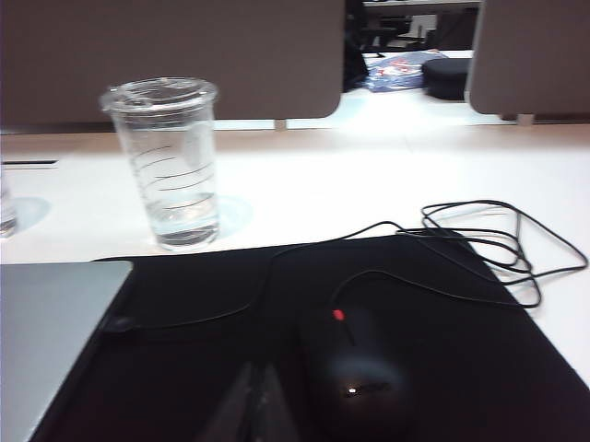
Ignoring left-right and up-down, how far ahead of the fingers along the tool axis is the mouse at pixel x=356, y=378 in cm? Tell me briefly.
Looks like 9 cm.
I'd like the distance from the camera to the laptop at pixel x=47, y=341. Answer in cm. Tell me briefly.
Roughly 28 cm.
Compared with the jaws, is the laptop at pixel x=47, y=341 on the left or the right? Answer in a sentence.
I'd say left.
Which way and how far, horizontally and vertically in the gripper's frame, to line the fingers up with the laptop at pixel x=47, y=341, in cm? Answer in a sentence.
Move 16 cm left and 13 cm down.
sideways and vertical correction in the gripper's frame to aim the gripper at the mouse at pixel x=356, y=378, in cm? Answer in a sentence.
It's 4 cm right and 11 cm down in the gripper's frame.
